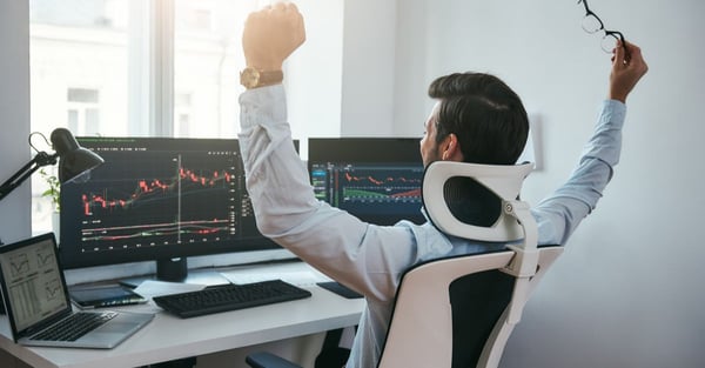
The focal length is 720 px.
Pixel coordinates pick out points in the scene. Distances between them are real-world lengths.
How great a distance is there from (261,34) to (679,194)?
1.44 metres

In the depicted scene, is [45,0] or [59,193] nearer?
[59,193]

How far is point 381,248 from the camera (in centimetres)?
123

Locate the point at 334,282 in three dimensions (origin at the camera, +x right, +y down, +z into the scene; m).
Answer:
(-0.06, 0.32, 2.35)

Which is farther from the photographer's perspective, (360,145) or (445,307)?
(360,145)

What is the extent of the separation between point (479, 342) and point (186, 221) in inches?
47.0

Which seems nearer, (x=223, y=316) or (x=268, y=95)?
(x=268, y=95)

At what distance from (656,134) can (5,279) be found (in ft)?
5.81

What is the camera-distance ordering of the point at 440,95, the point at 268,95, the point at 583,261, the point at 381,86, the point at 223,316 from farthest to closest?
1. the point at 381,86
2. the point at 583,261
3. the point at 223,316
4. the point at 440,95
5. the point at 268,95

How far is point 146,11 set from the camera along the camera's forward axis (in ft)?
8.80

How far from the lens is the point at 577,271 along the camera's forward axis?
7.67 ft

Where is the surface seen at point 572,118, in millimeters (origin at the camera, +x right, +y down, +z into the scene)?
(711, -212, 2332)

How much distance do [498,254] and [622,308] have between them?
1.16 meters

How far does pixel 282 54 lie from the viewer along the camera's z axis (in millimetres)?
1143

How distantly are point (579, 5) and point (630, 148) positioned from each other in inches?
19.5

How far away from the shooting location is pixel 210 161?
7.52 ft

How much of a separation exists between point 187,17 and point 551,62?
55.5 inches

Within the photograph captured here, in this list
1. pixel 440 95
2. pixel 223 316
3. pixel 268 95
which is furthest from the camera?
pixel 223 316

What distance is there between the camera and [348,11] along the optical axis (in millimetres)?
2930

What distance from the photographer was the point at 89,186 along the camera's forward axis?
2047mm

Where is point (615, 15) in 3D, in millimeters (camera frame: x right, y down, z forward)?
(802, -513, 2209)

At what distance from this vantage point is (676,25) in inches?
80.8

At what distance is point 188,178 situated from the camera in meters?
2.24
